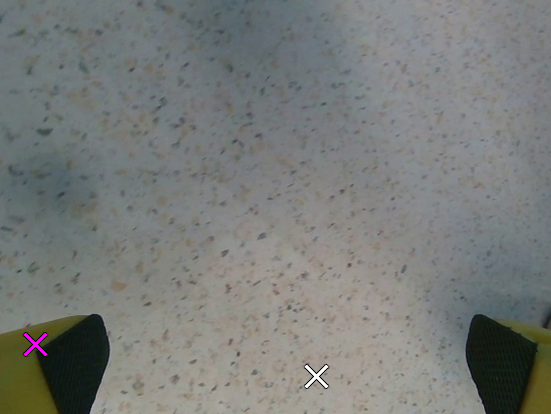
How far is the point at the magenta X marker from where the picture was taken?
approximately 2.9 inches
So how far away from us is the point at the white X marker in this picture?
approximately 7.4 inches
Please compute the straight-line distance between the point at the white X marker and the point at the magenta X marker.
approximately 5.7 inches
